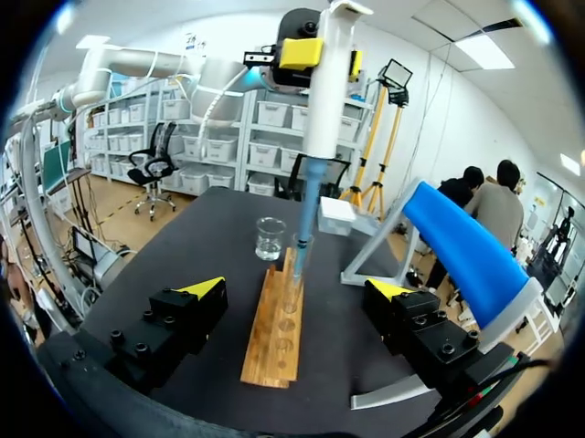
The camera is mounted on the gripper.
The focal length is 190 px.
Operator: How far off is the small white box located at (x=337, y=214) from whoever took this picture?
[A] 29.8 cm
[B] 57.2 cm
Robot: [B] 57.2 cm
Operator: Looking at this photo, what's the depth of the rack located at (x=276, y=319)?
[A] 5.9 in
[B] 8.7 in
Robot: [B] 8.7 in
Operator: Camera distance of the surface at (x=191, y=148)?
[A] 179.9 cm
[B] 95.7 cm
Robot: [A] 179.9 cm
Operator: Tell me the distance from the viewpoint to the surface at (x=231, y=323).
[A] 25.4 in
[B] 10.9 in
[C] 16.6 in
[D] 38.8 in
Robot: [B] 10.9 in
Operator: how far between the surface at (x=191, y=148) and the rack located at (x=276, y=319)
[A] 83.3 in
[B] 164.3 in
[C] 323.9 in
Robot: [A] 83.3 in
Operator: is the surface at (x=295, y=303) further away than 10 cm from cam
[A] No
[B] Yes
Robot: [B] Yes
